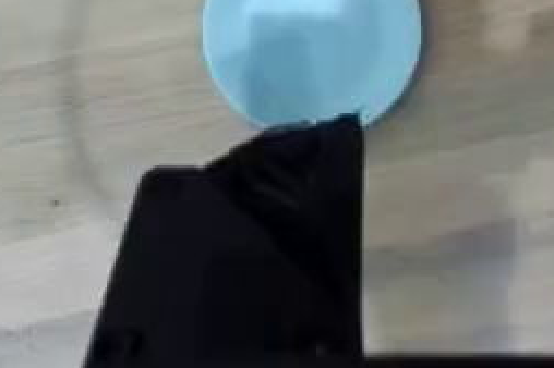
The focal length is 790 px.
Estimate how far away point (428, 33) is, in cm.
43.0
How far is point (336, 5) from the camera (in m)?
0.420
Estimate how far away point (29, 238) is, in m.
0.432
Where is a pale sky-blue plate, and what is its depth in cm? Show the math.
Location: (315, 33)
Endpoints: (201, 29), (421, 20)
Apparent span = √((421 - 201)² + (29 - 20)²) = 220 px
Actual span ≈ 11.6 cm
Depth = focal length · actual span / apparent span = 790 · 11.6 / 220 = 41.7 cm
